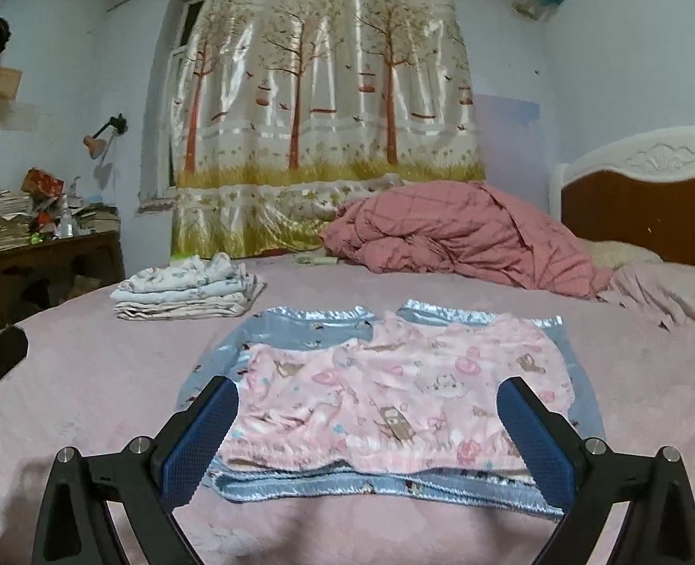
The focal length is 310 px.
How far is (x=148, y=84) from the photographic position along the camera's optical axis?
4.154 ft

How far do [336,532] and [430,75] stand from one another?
5.365 feet

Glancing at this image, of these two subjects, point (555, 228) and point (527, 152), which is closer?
point (555, 228)

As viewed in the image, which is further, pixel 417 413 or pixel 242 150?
pixel 242 150

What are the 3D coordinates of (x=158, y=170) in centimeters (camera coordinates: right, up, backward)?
(-112.7, 66.2, -152.1)

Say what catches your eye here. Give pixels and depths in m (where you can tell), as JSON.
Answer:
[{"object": "headboard", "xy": [673, 200]}, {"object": "crumpled red quilt", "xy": [465, 245], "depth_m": 0.916}]

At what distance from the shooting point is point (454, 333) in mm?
396

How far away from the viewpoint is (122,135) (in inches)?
52.10

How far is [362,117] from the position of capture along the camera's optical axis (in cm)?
119.1

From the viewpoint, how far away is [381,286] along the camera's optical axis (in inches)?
32.39

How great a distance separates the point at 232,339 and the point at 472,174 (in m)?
1.286

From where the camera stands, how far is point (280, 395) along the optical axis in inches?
11.02

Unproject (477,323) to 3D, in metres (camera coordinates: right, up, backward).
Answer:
(0.222, -0.070, -0.502)

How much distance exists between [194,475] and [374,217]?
1.023 meters

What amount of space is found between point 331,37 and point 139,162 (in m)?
1.202

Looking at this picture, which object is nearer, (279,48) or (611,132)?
(611,132)

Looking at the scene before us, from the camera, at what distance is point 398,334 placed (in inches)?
16.79

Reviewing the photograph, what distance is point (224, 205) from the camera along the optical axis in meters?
1.264
